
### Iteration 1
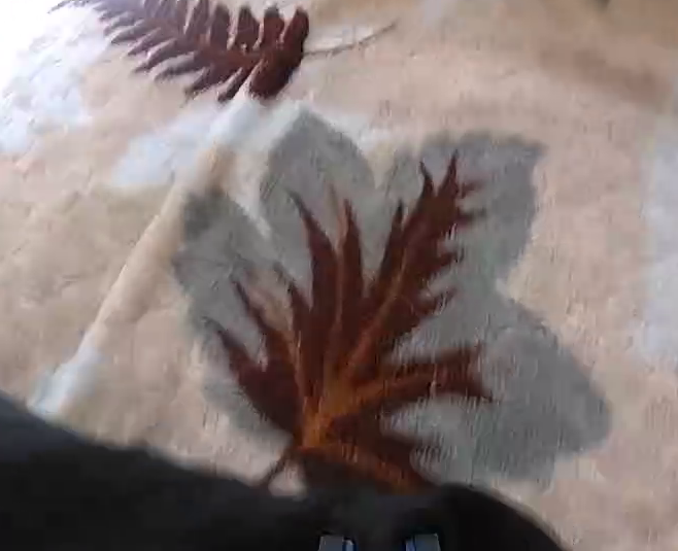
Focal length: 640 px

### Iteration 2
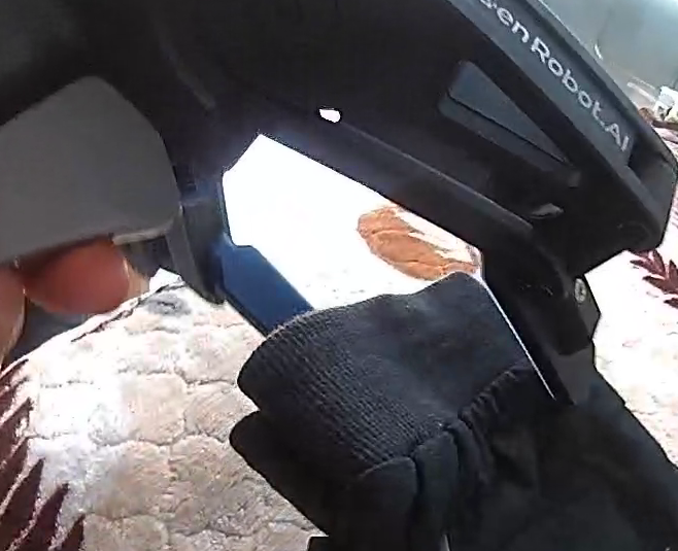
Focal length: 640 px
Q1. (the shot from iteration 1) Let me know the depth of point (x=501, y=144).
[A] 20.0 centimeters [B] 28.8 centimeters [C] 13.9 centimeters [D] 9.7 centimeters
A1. A

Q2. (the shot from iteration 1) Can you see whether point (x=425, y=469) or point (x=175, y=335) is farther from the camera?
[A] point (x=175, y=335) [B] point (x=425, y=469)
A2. A

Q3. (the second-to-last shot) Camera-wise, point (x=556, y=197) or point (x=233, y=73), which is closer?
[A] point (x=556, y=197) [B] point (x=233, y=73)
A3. A

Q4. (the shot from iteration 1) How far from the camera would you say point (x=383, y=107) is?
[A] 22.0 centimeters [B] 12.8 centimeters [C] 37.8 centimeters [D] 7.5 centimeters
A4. A

